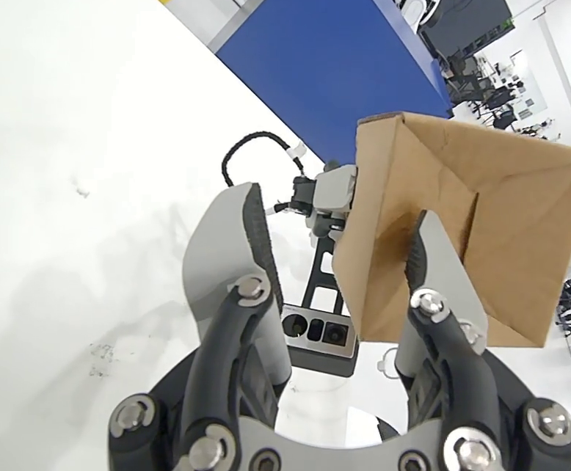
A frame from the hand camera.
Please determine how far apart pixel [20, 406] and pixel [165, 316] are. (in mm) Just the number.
113

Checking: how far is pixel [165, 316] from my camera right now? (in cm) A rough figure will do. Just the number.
32

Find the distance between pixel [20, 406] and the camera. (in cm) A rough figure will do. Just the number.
24

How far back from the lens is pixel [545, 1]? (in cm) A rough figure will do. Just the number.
474

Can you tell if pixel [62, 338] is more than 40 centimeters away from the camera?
No

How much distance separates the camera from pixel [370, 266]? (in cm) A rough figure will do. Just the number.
12

